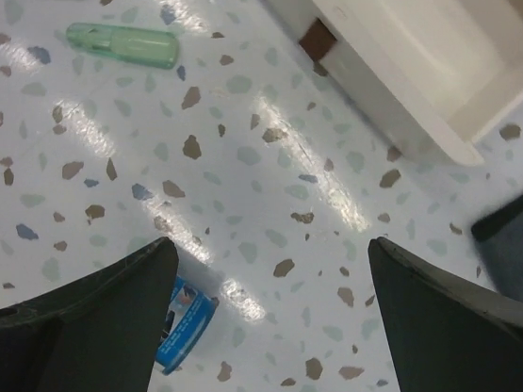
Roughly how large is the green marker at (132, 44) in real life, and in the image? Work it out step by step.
Physical size ≈ 8.7 cm
Edge pixels: (66, 34), (178, 52)
Size in pixels = √((178 - 66)² + (52 - 34)²) = 113 px
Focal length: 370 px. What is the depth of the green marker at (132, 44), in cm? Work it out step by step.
Distance from the camera = focal length × physical size / size in pixels = 370 × 8.7 / 113 = 28.5 cm
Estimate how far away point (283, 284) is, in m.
0.324
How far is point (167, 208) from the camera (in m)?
0.312
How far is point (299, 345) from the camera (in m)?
0.331
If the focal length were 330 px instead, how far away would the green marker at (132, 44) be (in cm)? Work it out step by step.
Distance from the camera = focal length × physical size / size in pixels = 330 × 8.7 / 113 = 25.4 cm
